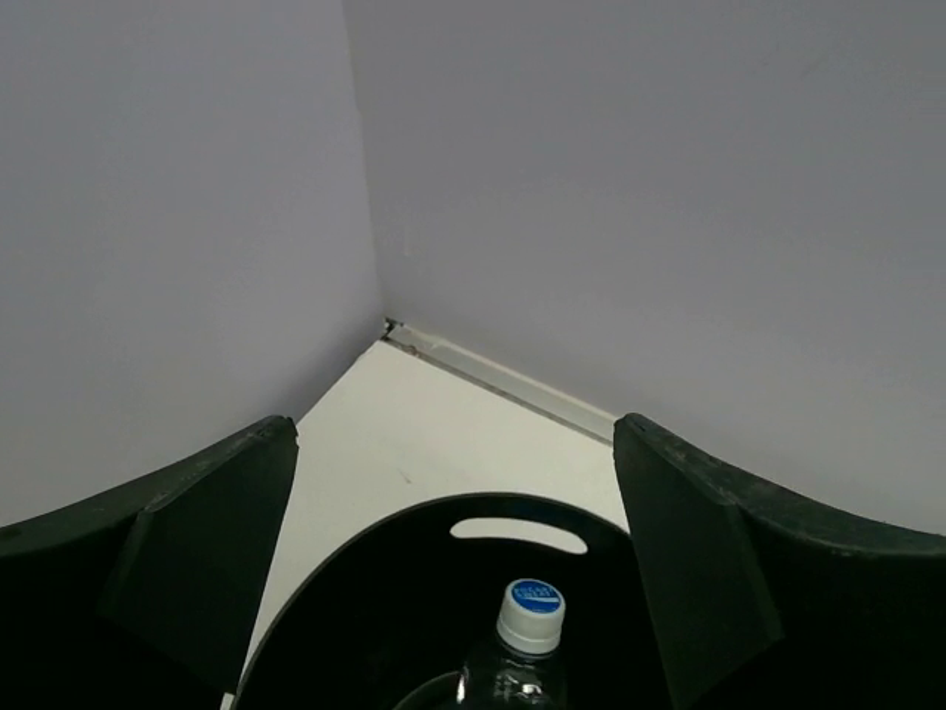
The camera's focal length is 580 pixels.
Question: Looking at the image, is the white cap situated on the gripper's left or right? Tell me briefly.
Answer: Right.

